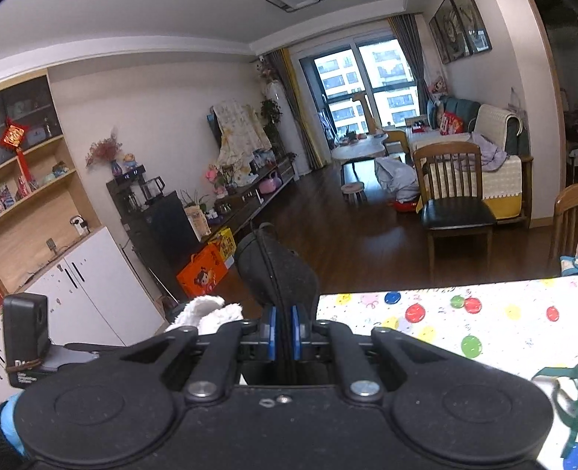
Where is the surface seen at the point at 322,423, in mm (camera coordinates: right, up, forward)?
(7, -37, 44)

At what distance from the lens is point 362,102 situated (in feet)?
13.28

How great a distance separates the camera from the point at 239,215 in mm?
3004

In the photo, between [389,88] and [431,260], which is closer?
[431,260]

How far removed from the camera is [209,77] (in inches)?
125.84

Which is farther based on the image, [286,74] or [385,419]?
[286,74]

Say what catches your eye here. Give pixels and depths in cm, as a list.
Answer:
- table (476, 318): 40.7 cm
- black face mask (278, 274): 14.3 cm

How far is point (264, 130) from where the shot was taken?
4.13 meters

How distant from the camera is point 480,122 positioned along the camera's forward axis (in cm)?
173.6

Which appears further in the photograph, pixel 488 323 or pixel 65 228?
pixel 65 228

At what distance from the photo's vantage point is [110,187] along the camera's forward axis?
1943 mm

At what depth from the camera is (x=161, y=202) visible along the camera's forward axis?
80.88 inches

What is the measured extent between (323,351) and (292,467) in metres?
0.06

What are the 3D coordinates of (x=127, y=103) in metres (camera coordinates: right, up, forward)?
(-1.550, 1.289, 2.109)

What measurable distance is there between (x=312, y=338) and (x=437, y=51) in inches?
183.17

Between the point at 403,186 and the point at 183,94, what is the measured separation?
2607mm

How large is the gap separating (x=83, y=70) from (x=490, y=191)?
327.2 cm

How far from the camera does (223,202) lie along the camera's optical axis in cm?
299.9
